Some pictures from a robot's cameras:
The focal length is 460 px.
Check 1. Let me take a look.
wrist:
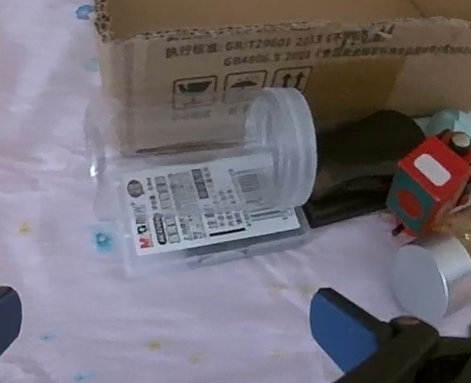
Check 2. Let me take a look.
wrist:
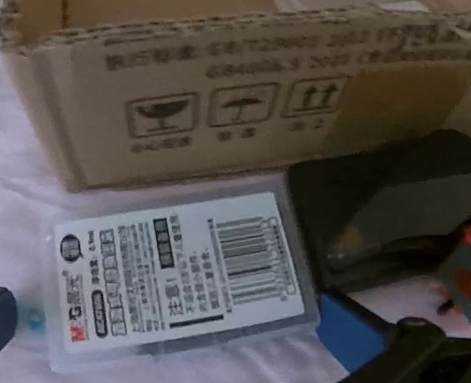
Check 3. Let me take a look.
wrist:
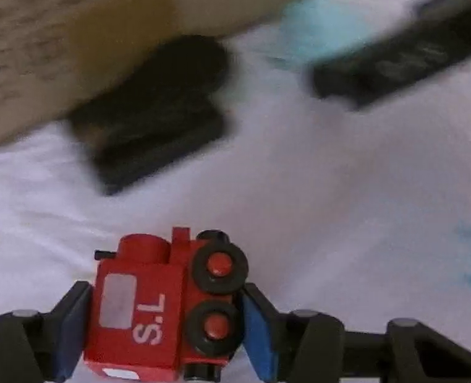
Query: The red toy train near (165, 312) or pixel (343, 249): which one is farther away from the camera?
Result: pixel (343, 249)
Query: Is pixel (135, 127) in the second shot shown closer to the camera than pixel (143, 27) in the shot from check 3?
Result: yes
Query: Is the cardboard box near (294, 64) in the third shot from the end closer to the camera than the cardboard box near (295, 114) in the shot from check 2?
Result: no
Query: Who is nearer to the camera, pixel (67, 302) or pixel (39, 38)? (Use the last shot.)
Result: pixel (67, 302)
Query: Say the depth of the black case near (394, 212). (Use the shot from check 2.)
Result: approximately 15.4 centimetres
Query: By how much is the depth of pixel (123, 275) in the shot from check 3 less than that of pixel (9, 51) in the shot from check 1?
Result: 12.3 centimetres
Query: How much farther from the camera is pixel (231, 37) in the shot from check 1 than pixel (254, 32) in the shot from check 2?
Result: 7.4 centimetres
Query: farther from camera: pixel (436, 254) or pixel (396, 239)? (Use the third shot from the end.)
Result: pixel (396, 239)
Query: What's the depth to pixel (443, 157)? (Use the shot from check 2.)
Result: approximately 16.8 centimetres
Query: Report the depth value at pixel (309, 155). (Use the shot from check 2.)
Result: approximately 17.6 centimetres
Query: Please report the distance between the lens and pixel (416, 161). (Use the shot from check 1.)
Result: approximately 20.2 centimetres
